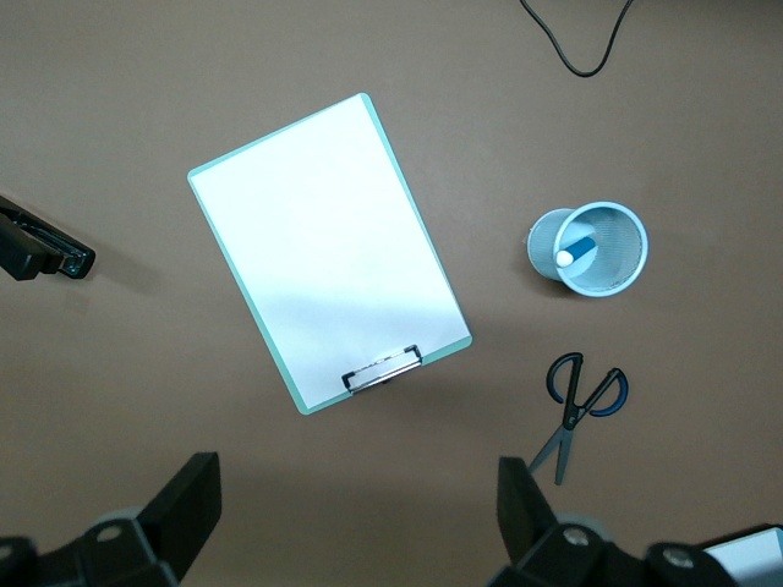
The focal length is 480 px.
(1) Verify: width of the clipboard > 0.5 m?
1: Yes 2: No
Solution: 2
(2) Quick check: how far is the clipboard at <311, 213> from the scissors at <575, 412>?
1: 0.386 m 2: 3.354 m 3: 0.793 m 4: 1.631 m
Solution: 1
